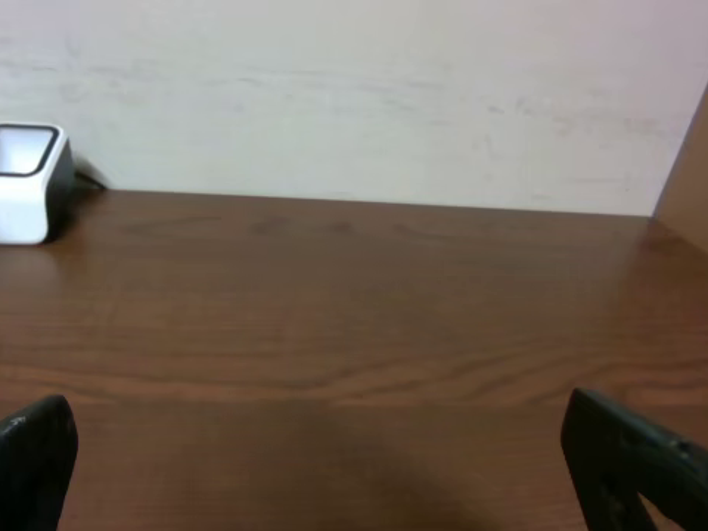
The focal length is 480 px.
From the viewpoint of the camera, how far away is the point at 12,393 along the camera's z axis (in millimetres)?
287

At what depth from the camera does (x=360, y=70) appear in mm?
534

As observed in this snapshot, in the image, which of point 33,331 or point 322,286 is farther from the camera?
point 322,286

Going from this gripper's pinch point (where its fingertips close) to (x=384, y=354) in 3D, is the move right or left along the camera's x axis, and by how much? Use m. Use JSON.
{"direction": "right", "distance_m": 0.031}

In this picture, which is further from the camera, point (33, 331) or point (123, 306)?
point (123, 306)

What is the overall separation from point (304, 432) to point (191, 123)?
39.3 cm

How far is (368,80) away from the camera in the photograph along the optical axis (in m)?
0.541

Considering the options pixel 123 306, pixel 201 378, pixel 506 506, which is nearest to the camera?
pixel 506 506

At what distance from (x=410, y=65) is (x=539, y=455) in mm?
416

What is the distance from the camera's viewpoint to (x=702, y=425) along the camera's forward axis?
35.3cm

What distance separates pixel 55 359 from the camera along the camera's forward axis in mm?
317

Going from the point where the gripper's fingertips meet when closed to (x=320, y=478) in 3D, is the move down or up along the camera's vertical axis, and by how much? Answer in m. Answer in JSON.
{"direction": "down", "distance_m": 0.086}

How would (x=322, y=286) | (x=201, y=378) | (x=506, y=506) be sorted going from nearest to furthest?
(x=506, y=506) < (x=201, y=378) < (x=322, y=286)

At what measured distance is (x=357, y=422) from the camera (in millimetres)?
309

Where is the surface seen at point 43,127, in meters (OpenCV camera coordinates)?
(-0.320, -0.142, 0.463)

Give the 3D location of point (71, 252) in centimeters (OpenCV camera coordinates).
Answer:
(-27.1, -1.2, 43.4)

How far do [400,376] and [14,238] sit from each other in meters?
0.378

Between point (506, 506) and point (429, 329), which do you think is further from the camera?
point (429, 329)

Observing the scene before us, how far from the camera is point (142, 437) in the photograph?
0.901 ft

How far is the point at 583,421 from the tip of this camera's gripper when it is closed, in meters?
0.051

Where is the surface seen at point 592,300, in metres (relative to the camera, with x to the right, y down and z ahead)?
(0.227, 0.033, 0.480)

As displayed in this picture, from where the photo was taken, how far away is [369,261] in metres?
0.488

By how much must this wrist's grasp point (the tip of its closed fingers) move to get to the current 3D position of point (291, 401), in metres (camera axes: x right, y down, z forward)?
(-0.034, 0.056, 0.222)

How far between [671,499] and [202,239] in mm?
463

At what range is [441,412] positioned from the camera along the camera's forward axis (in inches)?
12.88

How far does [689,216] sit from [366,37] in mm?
454

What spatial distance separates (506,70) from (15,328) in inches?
21.67
